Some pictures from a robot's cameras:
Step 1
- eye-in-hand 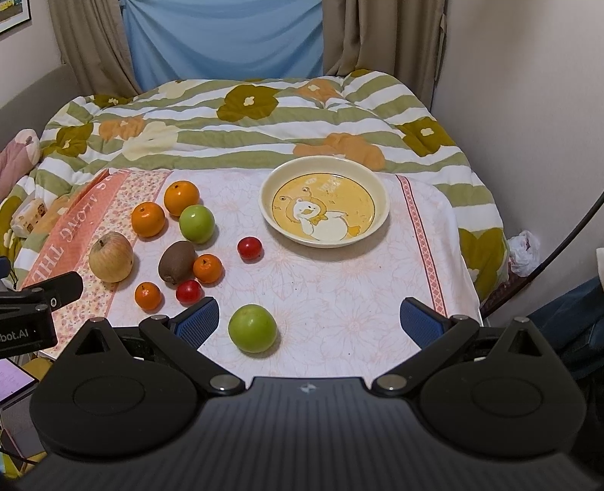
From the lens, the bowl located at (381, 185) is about 17.1 inches away.
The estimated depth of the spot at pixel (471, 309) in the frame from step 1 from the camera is 11.2 inches.
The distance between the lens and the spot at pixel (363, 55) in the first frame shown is 41.9 inches.
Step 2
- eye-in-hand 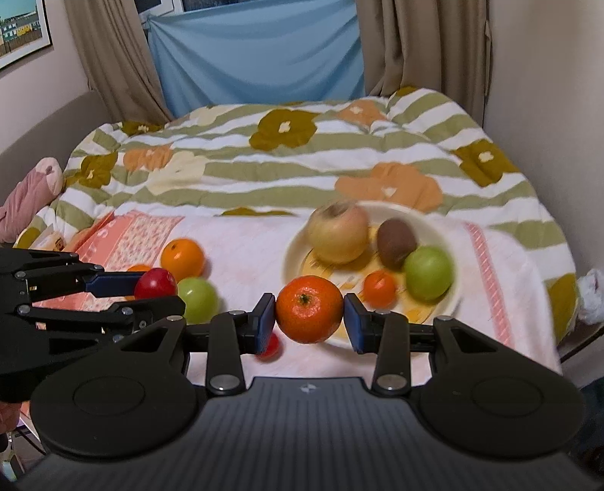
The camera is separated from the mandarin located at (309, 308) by 5.0 inches.
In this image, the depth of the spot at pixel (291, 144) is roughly 34.4 inches.
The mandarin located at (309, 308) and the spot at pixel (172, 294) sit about 3.9 inches from each other.
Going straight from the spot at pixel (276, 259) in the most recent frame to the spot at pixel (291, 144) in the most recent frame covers 24.4 inches.
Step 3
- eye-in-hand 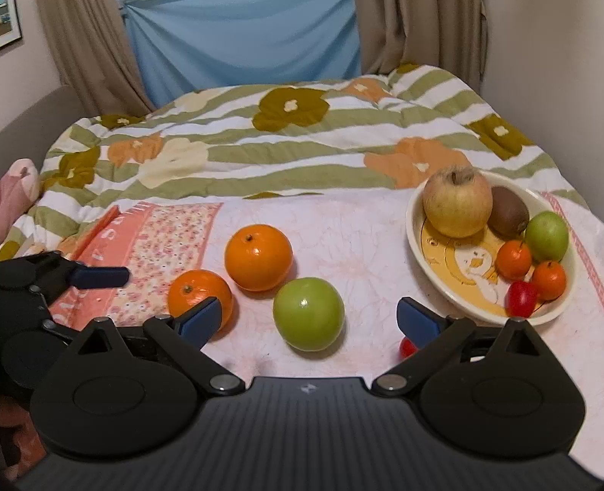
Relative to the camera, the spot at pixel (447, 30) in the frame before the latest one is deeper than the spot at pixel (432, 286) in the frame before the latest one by 23.7 inches.
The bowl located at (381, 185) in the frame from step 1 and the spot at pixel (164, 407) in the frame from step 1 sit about 17.2 inches from each other.
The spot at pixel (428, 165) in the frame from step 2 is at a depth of 28.1 inches.
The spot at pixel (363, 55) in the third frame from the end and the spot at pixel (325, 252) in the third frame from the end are 44.5 inches apart.
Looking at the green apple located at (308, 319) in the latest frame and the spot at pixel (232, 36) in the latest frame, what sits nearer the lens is the green apple located at (308, 319) in the latest frame.
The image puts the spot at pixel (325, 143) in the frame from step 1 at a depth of 34.3 inches.
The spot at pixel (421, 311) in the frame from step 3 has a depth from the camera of 4.3 inches.
